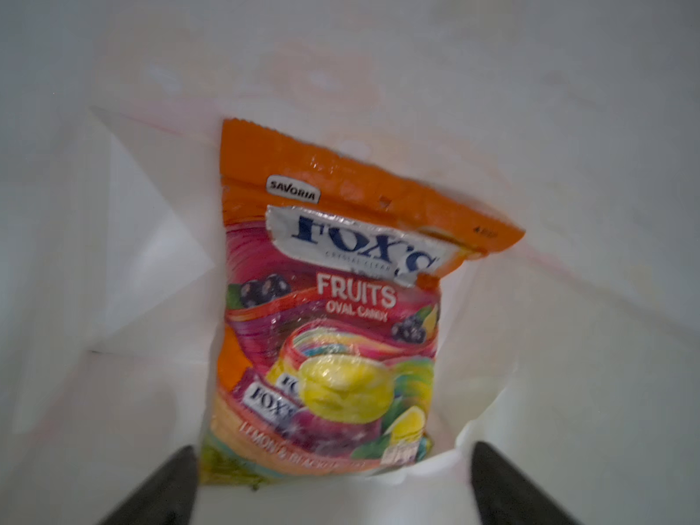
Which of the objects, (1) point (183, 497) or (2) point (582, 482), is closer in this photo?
(1) point (183, 497)

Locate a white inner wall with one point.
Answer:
[60,272]

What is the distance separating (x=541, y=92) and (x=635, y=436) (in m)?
0.271

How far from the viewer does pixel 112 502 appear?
0.119 meters

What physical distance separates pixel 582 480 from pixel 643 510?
51mm

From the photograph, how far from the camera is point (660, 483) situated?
22.8cm

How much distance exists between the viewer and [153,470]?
0.131m

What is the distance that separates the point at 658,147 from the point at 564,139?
103mm

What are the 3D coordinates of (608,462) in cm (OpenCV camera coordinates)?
(19.7, 14.3, 22.6)

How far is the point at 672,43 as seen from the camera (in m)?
0.278

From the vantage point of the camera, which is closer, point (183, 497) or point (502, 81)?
point (183, 497)

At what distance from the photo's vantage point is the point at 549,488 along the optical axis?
19.7 centimetres

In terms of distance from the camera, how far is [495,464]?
78 millimetres

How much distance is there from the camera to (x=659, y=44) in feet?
0.921

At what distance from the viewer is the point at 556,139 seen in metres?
0.266

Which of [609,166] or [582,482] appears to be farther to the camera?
[609,166]

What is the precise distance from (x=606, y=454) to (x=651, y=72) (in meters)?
0.303

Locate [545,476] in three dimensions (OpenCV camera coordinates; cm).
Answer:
(13.5, 13.9, 20.1)
